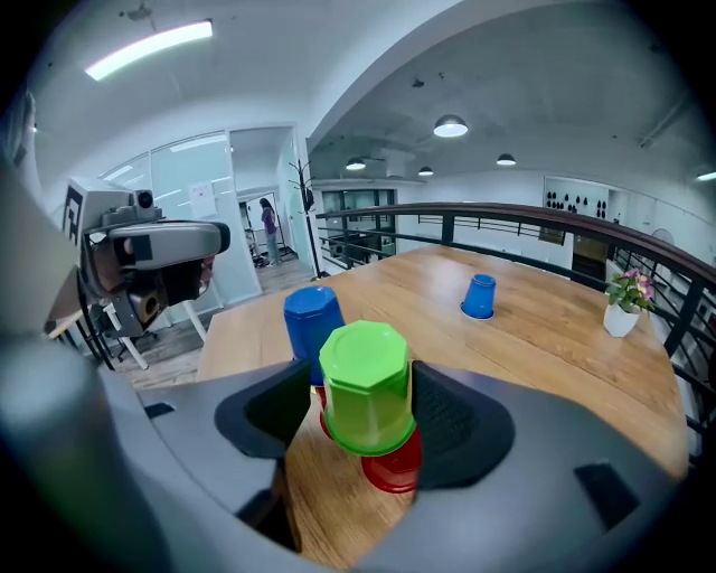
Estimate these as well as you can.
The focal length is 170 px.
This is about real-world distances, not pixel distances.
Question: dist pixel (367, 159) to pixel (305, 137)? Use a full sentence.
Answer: From pixel (367, 159) to pixel (305, 137) it is 3.24 m.

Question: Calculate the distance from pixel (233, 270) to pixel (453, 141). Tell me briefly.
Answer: Straight-line distance, pixel (233, 270) to pixel (453, 141): 6.53 m.

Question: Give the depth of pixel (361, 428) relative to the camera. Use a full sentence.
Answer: Pixel (361, 428) lies at roughly 0.08 m from the camera.

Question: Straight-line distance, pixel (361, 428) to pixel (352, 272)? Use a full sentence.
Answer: The actual distance between pixel (361, 428) and pixel (352, 272) is close to 0.54 m.

